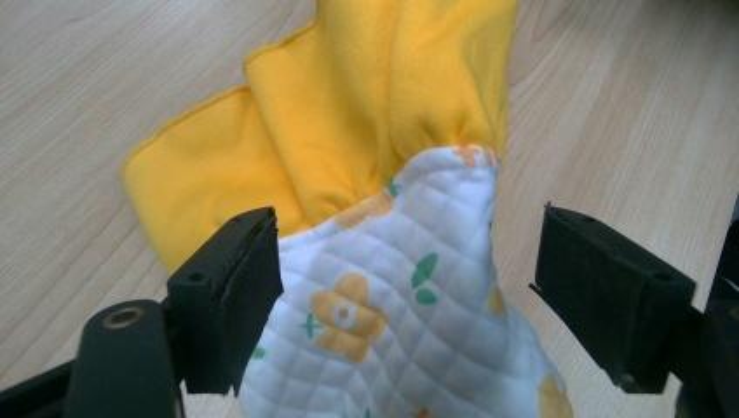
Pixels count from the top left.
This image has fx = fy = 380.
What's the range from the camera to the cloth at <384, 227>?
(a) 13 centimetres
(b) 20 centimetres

(a)

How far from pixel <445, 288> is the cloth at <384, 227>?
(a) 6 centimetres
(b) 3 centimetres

(b)

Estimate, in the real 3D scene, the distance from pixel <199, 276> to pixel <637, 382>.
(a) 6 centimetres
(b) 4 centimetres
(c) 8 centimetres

(c)

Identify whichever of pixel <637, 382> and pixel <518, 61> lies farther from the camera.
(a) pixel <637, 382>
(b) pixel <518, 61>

(b)

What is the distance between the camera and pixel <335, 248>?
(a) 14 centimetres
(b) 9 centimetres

(a)

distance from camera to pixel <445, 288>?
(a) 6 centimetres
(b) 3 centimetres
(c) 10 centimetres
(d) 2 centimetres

(c)

